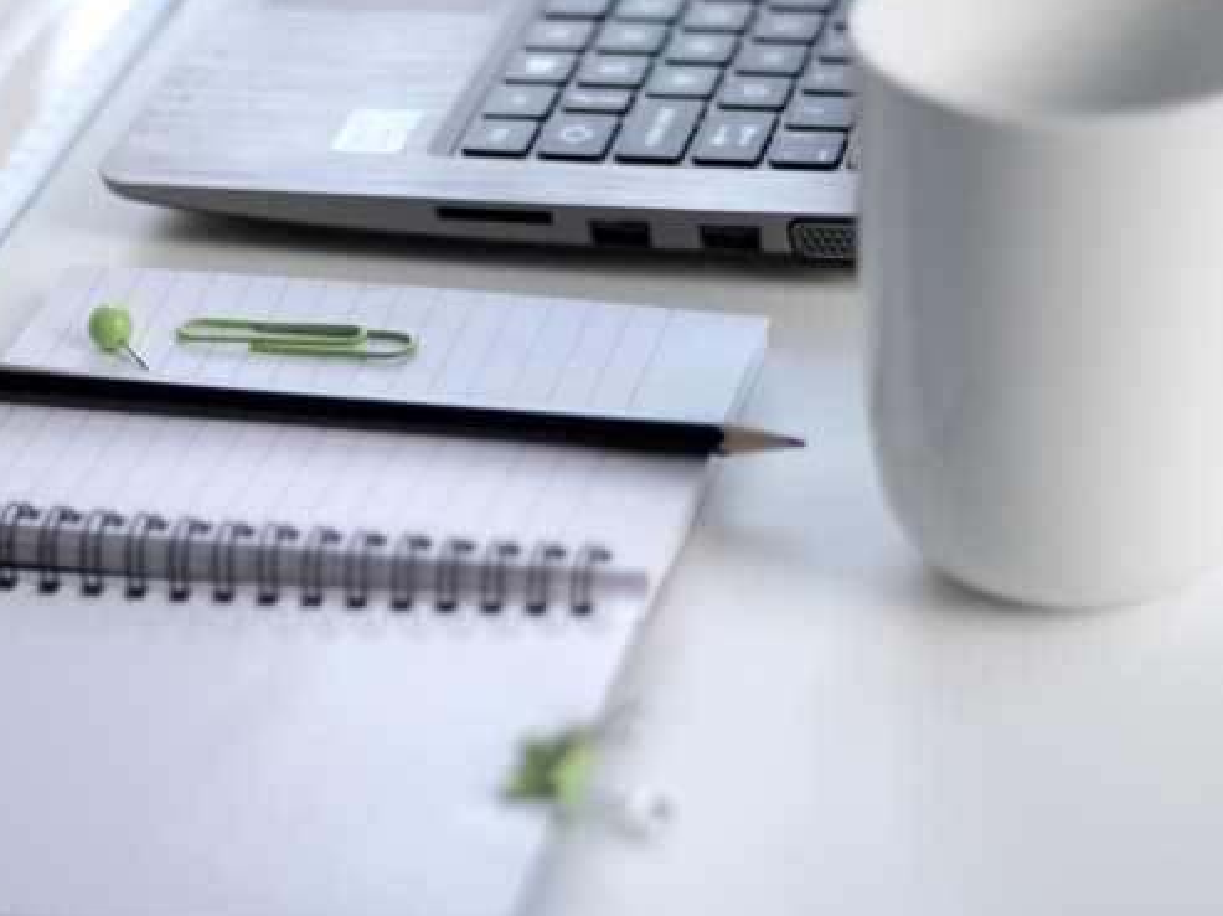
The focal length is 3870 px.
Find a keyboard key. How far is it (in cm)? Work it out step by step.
Pixel: (658, 130)
Edge pixels: (613, 155), (703, 105)
Apparent size = √((703 - 613)² + (155 - 105)²) = 103 px
True size ≈ 2.2 cm
Distance from the camera = focal length × true size / apparent size = 3870 × 2.2 / 103 = 82.7 cm
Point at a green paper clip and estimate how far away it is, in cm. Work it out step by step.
Pixel: (298, 338)
Edge pixels: (177, 328), (415, 346)
Apparent size = √((415 - 177)² + (346 - 328)²) = 239 px
True size ≈ 4.9 cm
Distance from the camera = focal length × true size / apparent size = 3870 × 4.9 / 239 = 79.3 cm
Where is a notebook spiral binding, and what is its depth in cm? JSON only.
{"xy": [266, 569], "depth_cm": 73.4}
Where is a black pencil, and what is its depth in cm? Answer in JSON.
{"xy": [336, 413], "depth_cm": 76.4}
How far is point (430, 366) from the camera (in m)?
0.783
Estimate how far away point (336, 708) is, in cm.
70.6
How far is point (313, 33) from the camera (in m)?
0.899
